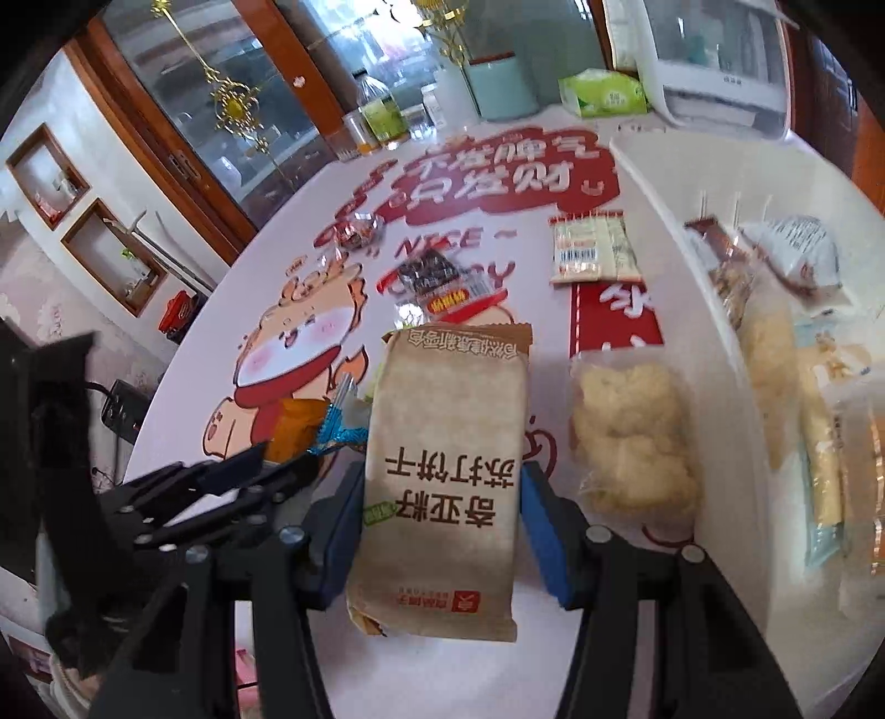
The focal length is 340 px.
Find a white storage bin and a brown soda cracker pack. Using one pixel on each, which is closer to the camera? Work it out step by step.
White storage bin: pixel (712, 311), depth ≈ 8.9 cm
Brown soda cracker pack: pixel (447, 469), depth ≈ 11.2 cm
Depths: 8.9 < 11.2
Answer: white storage bin
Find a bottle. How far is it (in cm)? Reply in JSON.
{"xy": [378, 110], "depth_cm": 51.5}
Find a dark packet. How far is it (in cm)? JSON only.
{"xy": [431, 277], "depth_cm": 25.9}
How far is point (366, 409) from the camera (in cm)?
19.1
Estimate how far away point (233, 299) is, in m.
0.464
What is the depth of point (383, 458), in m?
0.113
